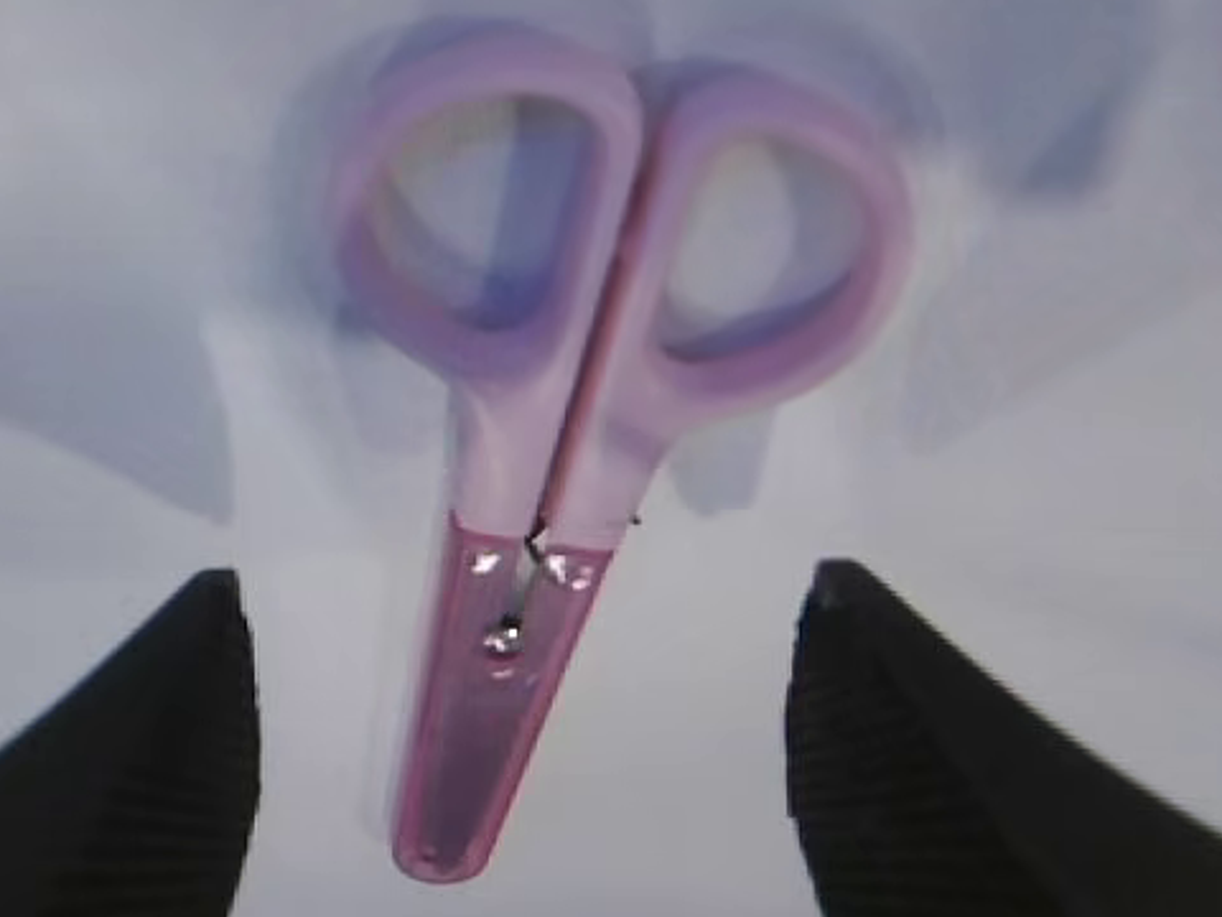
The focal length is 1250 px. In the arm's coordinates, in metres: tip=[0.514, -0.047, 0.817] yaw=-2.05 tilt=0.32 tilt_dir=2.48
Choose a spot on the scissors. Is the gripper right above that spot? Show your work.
Scissors: pixel (571, 393)
Where the gripper would land: (523, 496)
Error right in the image ≈ 0.004 m
Error up in the image ≈ 0.011 m
Image right, in the arm's axes = (cos(yaw), sin(yaw)) = (cos(-2.05), sin(-2.05)) = (-0.461, -0.887)
Image up, in the arm's axes = (-sin(yaw), cos(yaw)) = (0.887, -0.461)
Move = error right × image right + error up × image up = 0.004 × (-0.461, -0.887) + 0.011 × (0.887, -0.461) = (0.008, -0.009) m
Goal = tip + move = (0.514, -0.047) + (0.008, -0.009) = (0.522, -0.056) m
Distance to move = √(0.008² + (-0.009)²) = 0.012 m
Lined up (within 0.02 m)? 0.012 < 0.02, so yes
